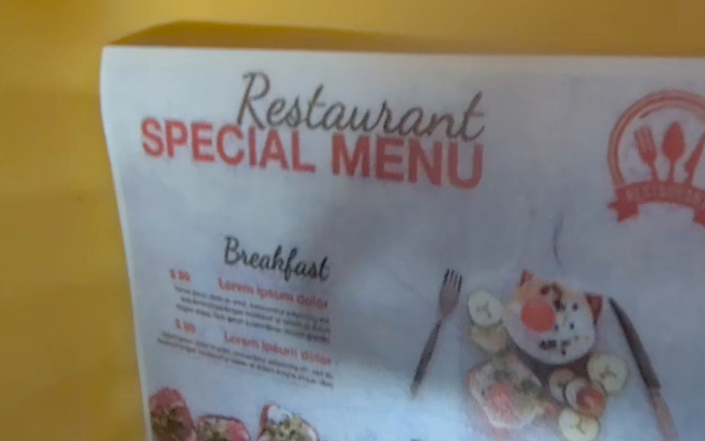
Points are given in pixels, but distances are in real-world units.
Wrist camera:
est. distance the spot at <218, 104> to the spot at <415, 40>: 0.043 meters
the spot at <415, 40> distance from viewpoint: 0.106 meters
camera-nearest of the spot at <24, 307> and the spot at <218, 104>: The spot at <218, 104>
